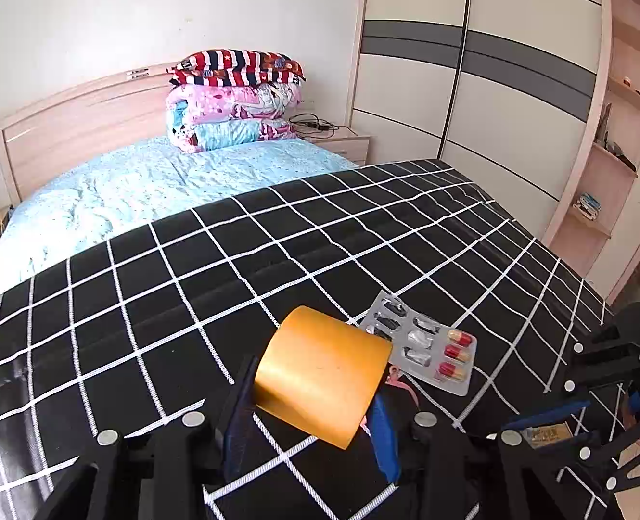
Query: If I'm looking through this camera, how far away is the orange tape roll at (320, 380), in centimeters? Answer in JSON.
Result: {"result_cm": 9.2}
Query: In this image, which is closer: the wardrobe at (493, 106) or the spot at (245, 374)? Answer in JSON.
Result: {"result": "spot at (245, 374)"}
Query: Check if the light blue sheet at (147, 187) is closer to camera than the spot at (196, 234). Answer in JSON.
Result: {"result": false}
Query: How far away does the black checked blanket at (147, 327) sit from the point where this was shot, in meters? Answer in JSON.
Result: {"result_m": 0.179}
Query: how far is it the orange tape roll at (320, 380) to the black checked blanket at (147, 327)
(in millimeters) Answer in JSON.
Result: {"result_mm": 149}
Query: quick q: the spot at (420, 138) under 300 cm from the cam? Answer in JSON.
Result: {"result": true}
